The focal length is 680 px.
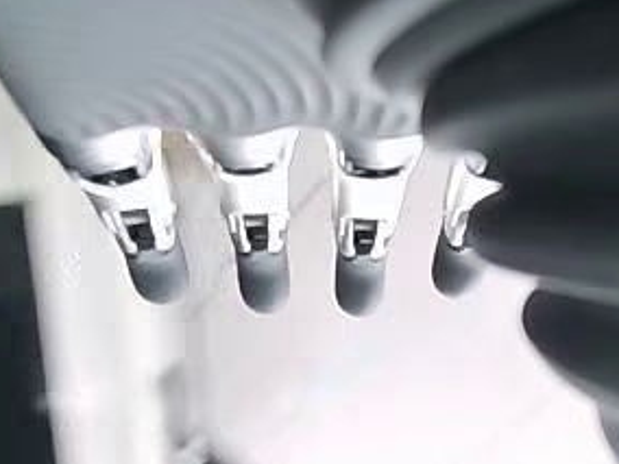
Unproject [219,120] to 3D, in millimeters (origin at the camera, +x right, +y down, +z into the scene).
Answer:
(-13, -16, 106)

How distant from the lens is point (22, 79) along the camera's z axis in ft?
0.311

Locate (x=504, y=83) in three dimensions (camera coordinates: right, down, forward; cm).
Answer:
(1.9, -1.4, 6.7)

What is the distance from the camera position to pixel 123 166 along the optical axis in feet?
0.455

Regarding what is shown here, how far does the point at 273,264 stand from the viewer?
0.716 ft

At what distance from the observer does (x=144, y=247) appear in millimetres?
187

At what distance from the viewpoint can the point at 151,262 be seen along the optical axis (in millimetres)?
196

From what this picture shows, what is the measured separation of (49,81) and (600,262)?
0.070 metres

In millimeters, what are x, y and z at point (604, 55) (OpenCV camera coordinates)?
(24, -14, 56)

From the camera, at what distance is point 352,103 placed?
90mm

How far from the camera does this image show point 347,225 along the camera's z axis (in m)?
0.160

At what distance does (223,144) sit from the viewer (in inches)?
4.90

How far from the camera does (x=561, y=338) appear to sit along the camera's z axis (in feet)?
0.264
